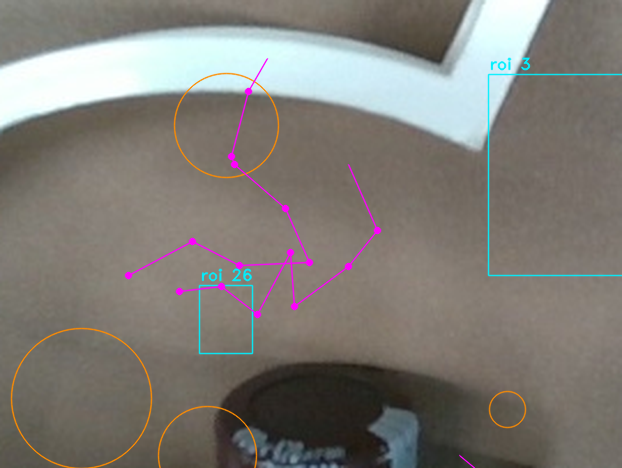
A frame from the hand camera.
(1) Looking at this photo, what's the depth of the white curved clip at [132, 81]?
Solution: 4.4 in, roughly.
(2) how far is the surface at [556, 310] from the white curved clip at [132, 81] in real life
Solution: Around 2.9 in, point to point.
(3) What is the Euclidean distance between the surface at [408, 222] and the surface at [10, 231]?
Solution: Approximately 2.4 in.
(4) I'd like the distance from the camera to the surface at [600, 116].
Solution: 5.1 in.
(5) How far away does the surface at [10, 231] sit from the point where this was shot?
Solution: Maybe 5.6 in.
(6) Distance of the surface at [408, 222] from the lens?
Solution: 5.4 in from the camera.
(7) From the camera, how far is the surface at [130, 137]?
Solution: 5.4 in or so.
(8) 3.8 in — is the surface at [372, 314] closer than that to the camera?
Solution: nope
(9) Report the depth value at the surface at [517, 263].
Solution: Looks like 5.5 in.
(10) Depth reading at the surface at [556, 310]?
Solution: It's 5.6 in away.
